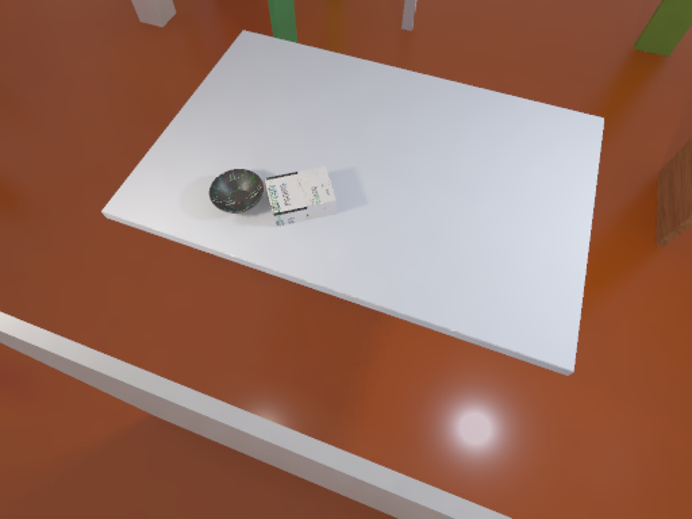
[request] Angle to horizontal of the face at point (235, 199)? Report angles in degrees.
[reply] About 2°
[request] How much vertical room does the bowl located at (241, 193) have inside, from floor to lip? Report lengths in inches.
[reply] About 1.5 inches
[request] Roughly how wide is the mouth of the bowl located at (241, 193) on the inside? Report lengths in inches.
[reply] About 4.8 inches
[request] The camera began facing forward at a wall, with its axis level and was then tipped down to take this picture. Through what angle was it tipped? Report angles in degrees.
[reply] About 61°
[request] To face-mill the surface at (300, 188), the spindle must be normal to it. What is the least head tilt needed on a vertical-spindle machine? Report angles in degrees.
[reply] About 0°
